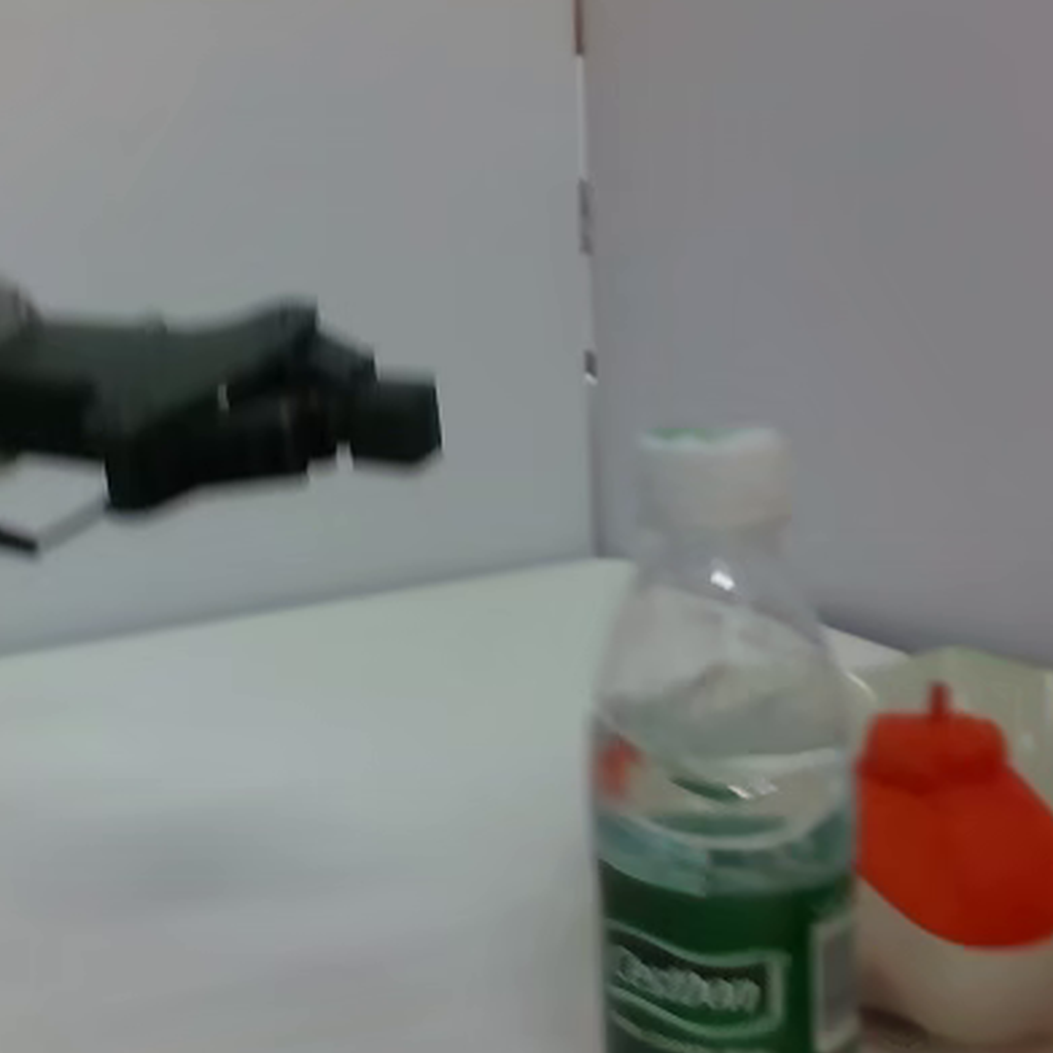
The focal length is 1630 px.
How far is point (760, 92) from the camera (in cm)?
81.4
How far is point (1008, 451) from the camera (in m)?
0.718
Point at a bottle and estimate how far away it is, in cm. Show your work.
Pixel: (720, 830)
Endpoints: (593, 814), (854, 817)
Apparent span = sqrt((854 - 593)^2 + (817 - 814)^2) = 261 px
True span: about 5.6 cm
Depth = focal length * true span / apparent span = 1630 * 5.6 / 261 = 35.0 cm
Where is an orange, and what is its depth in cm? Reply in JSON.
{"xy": [962, 841], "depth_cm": 43.6}
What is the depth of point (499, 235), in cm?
94.3
